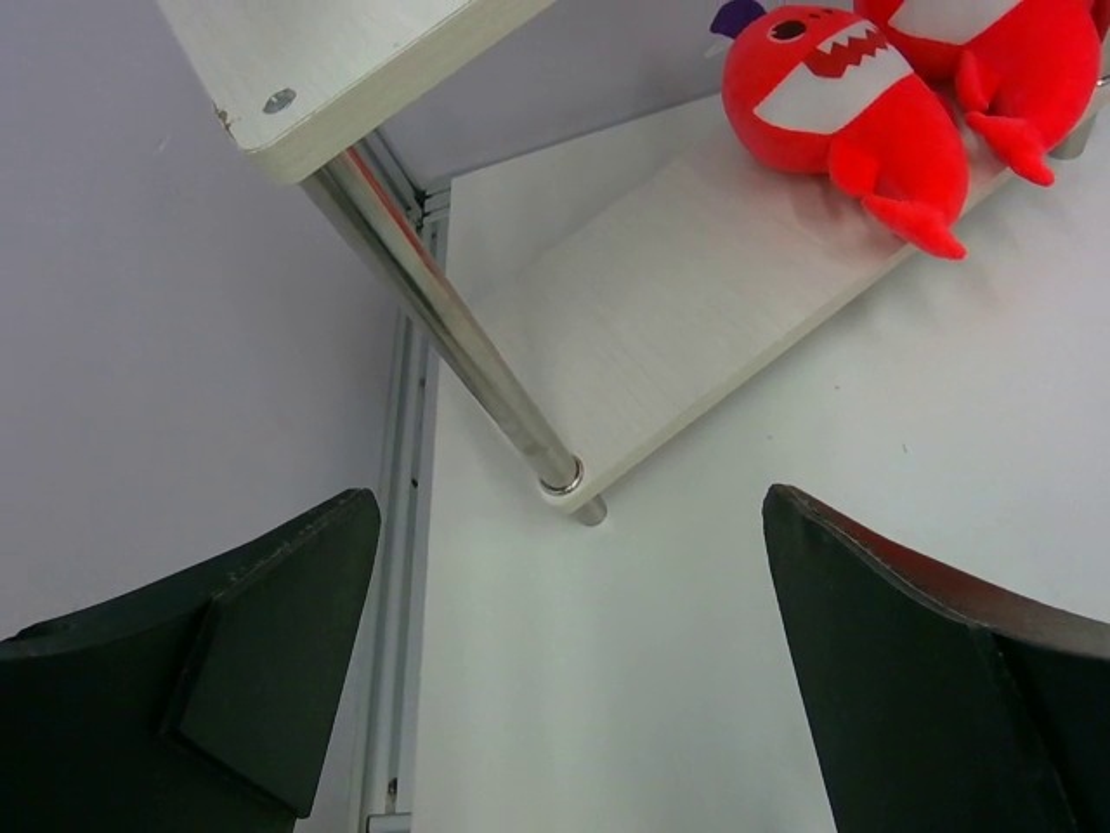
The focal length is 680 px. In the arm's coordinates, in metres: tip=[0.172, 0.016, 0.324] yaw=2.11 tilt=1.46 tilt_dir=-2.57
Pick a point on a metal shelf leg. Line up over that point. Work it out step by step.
Metal shelf leg: at (344, 190)
Where the gripper would land: (742, 731)
Error right in the image ≈ -0.080 m
Error up in the image ≈ 0.128 m
Image right, in the arm's axes = (cos(yaw), sin(yaw)) = (cos(2.11), sin(2.11)) = (-0.513, 0.858)
Image up, in the arm's axes = (-sin(yaw), cos(yaw)) = (-0.858, -0.513)
Move = error right × image right + error up × image up = -0.080 × (-0.513, 0.858) + 0.128 × (-0.858, -0.513) = (-0.069, -0.134) m
New position = tip + move = (0.172, 0.016) + (-0.069, -0.134) = (0.103, -0.118) m
Distance to move = √((-0.069)² + (-0.134)²) = 0.151 m
Lined up before the move (within 0.02 m)? 0.151 ≥ 0.02, so no
